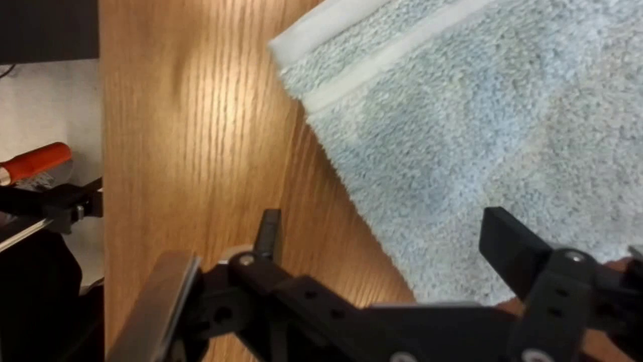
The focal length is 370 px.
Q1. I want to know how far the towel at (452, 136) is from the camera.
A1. About 185 mm

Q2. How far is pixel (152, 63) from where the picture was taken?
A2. About 192 mm

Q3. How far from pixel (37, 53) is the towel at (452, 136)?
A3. About 387 mm

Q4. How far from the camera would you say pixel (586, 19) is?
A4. About 164 mm

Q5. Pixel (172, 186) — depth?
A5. About 217 mm

